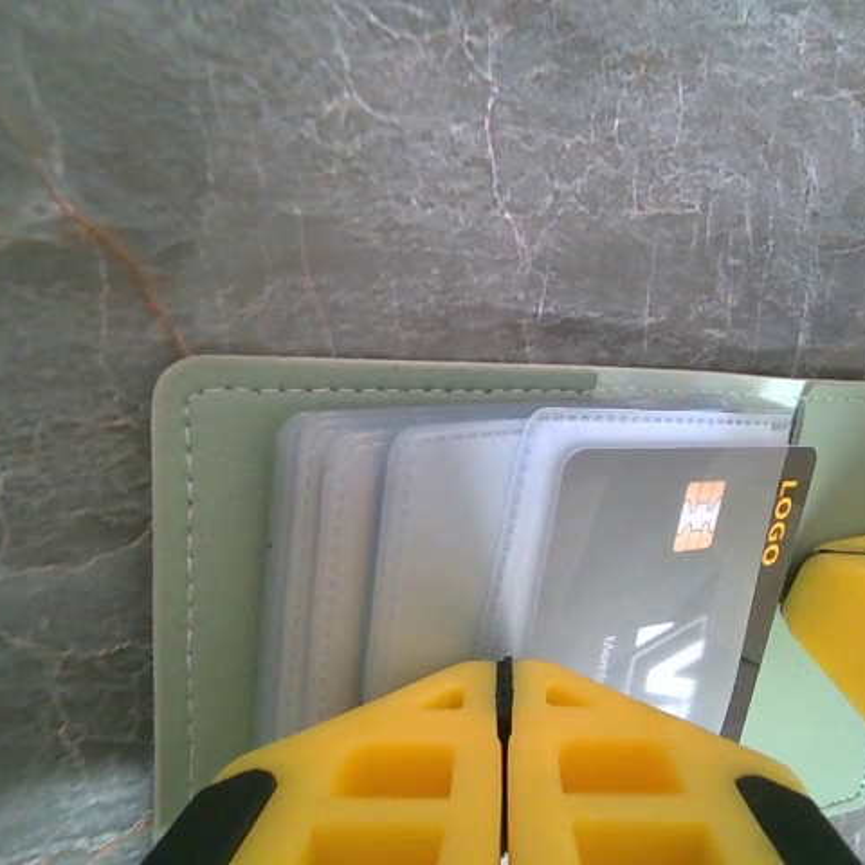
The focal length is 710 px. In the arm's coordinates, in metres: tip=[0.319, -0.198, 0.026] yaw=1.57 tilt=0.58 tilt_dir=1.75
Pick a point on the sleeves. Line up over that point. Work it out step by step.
Sleeves: at (446, 559)
Spot straight below the gripper: (448, 637)
Error right in the image ~ -0.005 m
Error up in the image ~ 0.019 m
Image right, in the arm's axes = (cos(yaw), sin(yaw)) = (cos(1.57), sin(1.57)) = (0.001, 1.000)
Image up, in the arm's axes = (-sin(yaw), cos(yaw)) = (-1.000, 0.001)
Move = error right * image right + error up * image up = -0.005 * (0.001, 1.000) + 0.019 * (-1.000, 0.001) = (-0.019, -0.005) m
New position = tip + move = (0.319, -0.198) + (-0.019, -0.005) = (0.300, -0.203) m
Length of the move = sqrt((-0.019)**2 + (-0.005)**2) = 0.01965 m
Lined up before the move (within 0.02 m)? 0.01965 < 0.02, so yes
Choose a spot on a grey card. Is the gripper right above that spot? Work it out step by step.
Grey card: at (674, 568)
Spot straight below the gripper: (448, 637)
Error right in the image ~ 0.032 m
Error up in the image ~ 0.007 m
Image right, in the arm's axes = (cos(yaw), sin(yaw)) = (cos(1.57), sin(1.57)) = (0.001, 1.000)
Image up, in the arm's axes = (-sin(yaw), cos(yaw)) = (-1.000, 0.001)
Move = error right * image right + error up * image up = 0.032 * (0.001, 1.000) + 0.007 * (-1.000, 0.001) = (-0.007, 0.032) m
New position = tip + move = (0.319, -0.198) + (-0.007, 0.032) = (0.312, -0.166) m
Length of the move = sqrt((-0.007)**2 + 0.032**2) = 0.033 m
Lined up (within 0.02 m)? 0.033 >= 0.02, so no
